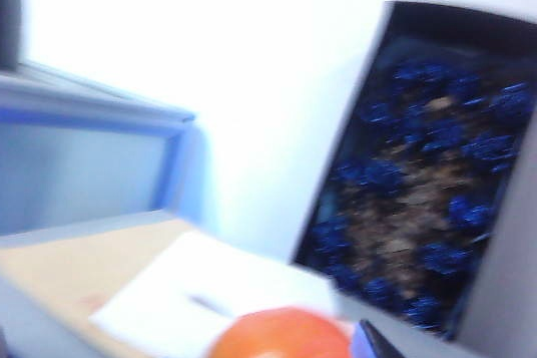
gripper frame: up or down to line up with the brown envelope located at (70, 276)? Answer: Down
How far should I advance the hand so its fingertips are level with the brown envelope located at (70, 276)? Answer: 15.1 cm
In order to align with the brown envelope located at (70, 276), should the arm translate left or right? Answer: Left
